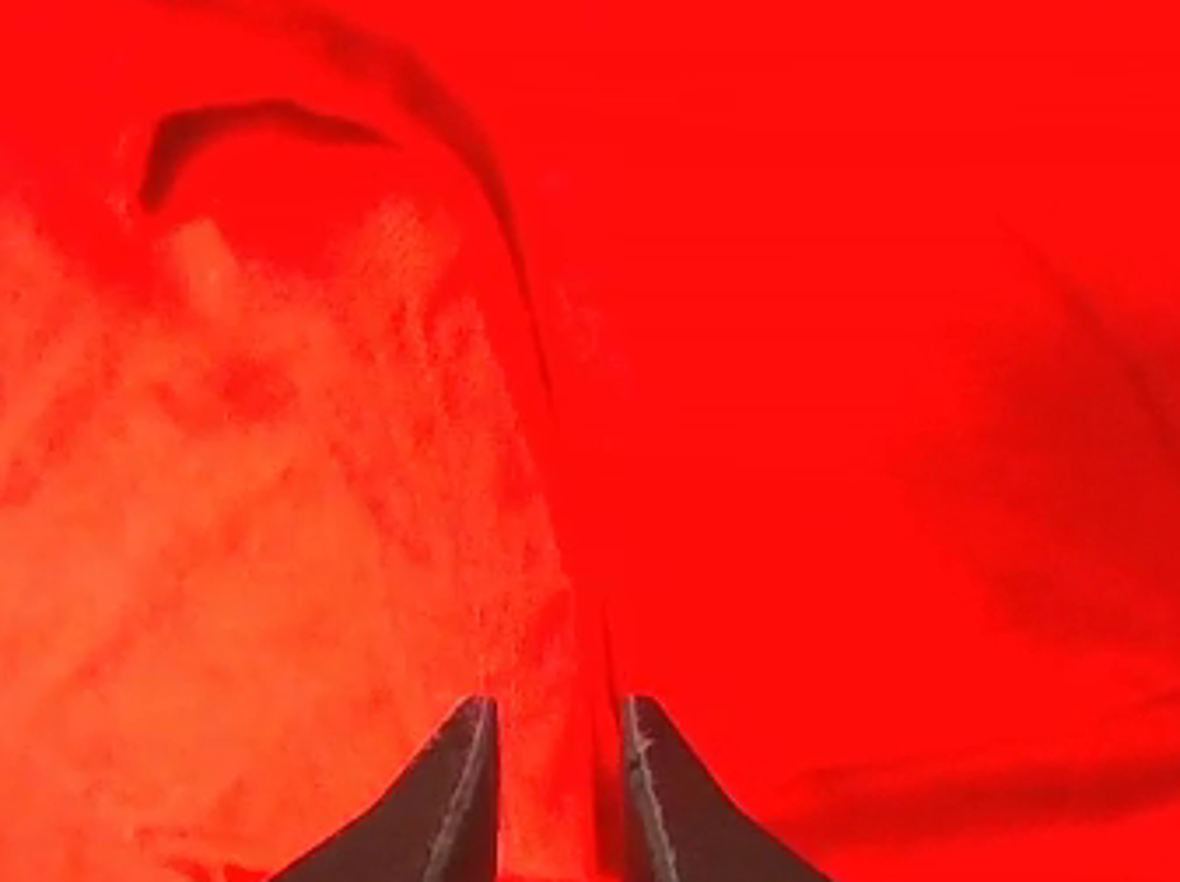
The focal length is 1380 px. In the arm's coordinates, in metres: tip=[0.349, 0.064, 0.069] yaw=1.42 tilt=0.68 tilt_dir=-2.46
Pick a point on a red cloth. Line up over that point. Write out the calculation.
Red cloth: pixel (1129, 152)
Spot straight below the gripper: (759, 549)
Error right in the picture ≈ 0.040 m
Error up in the picture ≈ 0.058 m
Picture right, in the arm's axes = (cos(yaw), sin(yaw)) = (cos(1.42), sin(1.42)) = (0.150, 0.989)
Picture up, in the arm's axes = (-sin(yaw), cos(yaw)) = (-0.989, 0.150)
Move = error right * picture right + error up * picture up = 0.040 * (0.150, 0.989) + 0.058 * (-0.989, 0.150) = (-0.051, 0.048) m
Goal = tip + move = (0.349, 0.064) + (-0.051, 0.048) = (0.298, 0.112) m
Distance to move = sqrt((-0.051)^2 + 0.048^2) = 0.070 m
Lined up already (within 0.02 m)? 0.070 >= 0.02, so no
